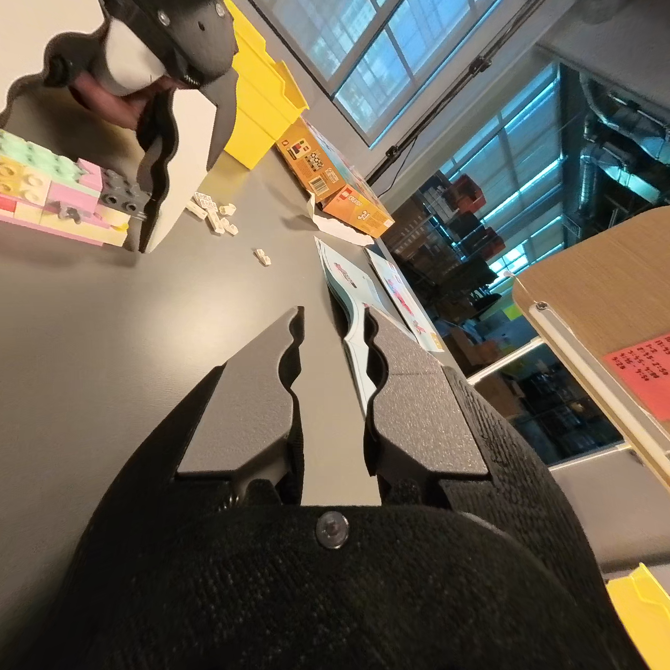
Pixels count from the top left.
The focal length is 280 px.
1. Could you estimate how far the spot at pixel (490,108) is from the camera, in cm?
302.8
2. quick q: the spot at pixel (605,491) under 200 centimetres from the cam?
no
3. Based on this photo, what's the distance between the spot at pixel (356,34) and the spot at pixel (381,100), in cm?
60.9
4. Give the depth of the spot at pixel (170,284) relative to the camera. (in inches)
6.8
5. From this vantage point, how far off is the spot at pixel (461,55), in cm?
280.6
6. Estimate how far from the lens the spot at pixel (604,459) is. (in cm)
289.7
